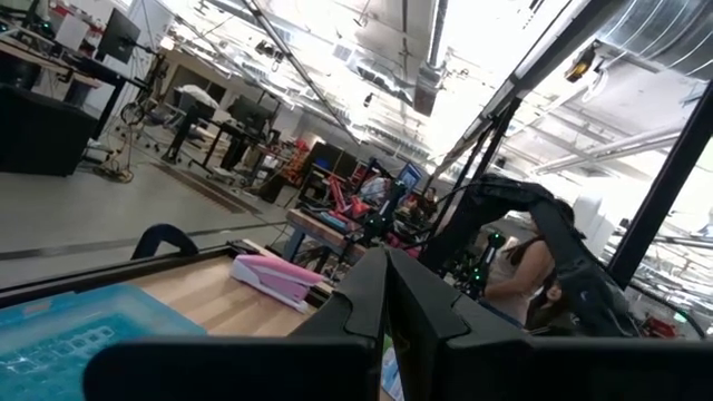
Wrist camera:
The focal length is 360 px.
Q1. Need depth of the spot at pixel column 296, row 224 from the camera.
A. 0.92 m
B. 1.85 m
A1. B

Q2. More than 1 m between the camera and the spot at pixel column 636, row 224?
A. Yes
B. No
A2. B

Q3. In this image, is the spot at pixel column 117, row 158 over 8 m away from the camera?
A. Yes
B. No
A3. B

Q4. Quick sanity check: the spot at pixel column 49, row 125 more than 1 m out from the camera?
A. Yes
B. No
A4. A

Q5. In terms of depth, which comes first from the camera: the spot at pixel column 18, row 361 or the spot at pixel column 423, row 94?
A. the spot at pixel column 18, row 361
B. the spot at pixel column 423, row 94
A5. A

